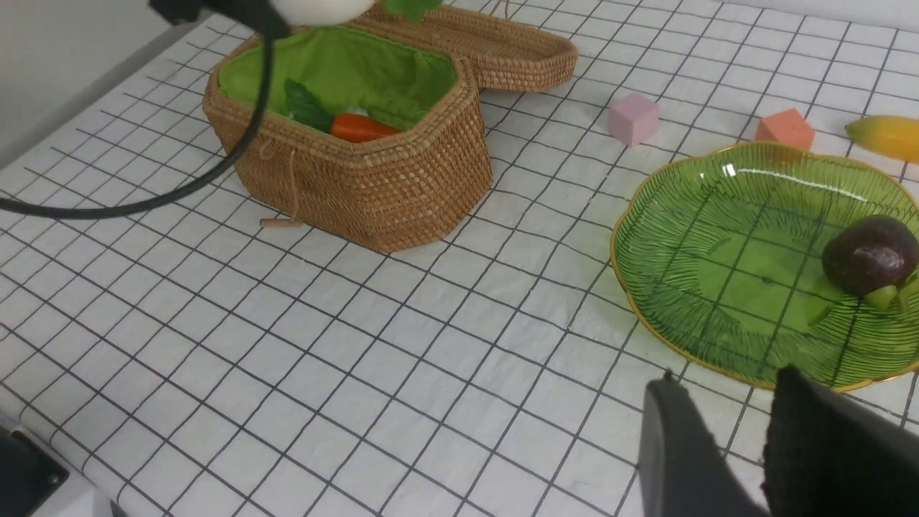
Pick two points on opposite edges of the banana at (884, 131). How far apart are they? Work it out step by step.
Physical span ≈ 3.6 cm
Edges: (880, 154), (887, 115)
Apparent span = √((887 - 880)² + (154 - 115)²) = 40 px
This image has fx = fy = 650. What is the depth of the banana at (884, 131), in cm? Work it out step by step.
Distance from the camera = focal length × physical span / apparent span = 650 × 3.6 / 40 = 58.5 cm
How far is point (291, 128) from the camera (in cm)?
56.3
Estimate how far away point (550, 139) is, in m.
0.697
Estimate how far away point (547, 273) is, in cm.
58.2
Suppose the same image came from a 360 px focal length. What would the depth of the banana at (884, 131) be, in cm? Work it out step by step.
Distance from the camera = focal length × physical span / apparent span = 360 × 3.6 / 40 = 32.4 cm
